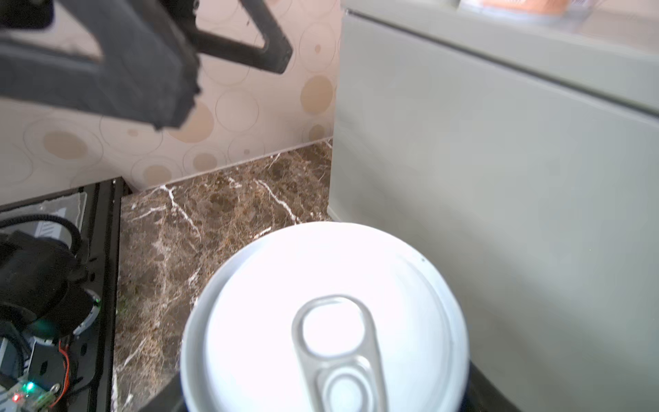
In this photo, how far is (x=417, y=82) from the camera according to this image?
0.726 ft

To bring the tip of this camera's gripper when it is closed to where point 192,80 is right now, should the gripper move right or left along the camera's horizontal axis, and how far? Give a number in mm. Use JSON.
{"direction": "left", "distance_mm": 28}

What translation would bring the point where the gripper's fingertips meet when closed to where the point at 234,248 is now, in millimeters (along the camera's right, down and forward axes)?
(-177, 30, 337)

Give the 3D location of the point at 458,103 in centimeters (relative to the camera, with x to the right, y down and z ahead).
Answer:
(11.1, -8.0, 19.8)

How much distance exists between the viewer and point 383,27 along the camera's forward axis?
23.1 cm

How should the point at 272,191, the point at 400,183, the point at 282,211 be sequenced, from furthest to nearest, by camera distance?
the point at 272,191
the point at 282,211
the point at 400,183

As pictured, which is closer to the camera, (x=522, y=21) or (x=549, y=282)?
(x=522, y=21)

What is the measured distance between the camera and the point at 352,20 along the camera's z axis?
0.26 m

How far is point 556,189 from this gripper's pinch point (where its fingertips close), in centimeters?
18.8

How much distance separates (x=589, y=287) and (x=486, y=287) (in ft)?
0.26

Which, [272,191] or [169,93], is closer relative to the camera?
[169,93]

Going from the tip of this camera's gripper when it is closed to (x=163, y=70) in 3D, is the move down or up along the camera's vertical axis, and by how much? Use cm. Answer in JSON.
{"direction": "up", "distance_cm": 7.5}

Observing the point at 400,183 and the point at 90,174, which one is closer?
the point at 400,183

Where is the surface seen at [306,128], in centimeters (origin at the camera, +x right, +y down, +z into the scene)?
(-7.1, -21.6, 71.0)

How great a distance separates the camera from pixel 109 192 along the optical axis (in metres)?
0.51

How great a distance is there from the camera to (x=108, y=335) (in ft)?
1.07

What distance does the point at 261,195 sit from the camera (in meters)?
0.53

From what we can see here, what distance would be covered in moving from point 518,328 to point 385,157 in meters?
0.22

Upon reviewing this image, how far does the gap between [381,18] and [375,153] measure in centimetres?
13.5

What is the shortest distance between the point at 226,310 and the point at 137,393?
1.192 feet

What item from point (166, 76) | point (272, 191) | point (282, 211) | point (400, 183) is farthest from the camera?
point (272, 191)

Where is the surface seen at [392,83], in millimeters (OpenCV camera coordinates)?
(67, -120, 246)

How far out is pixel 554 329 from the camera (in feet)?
0.66

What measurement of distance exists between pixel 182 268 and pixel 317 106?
517mm

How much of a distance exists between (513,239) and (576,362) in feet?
0.36

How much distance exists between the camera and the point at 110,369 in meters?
0.30

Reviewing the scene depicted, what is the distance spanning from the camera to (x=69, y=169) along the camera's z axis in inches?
18.99
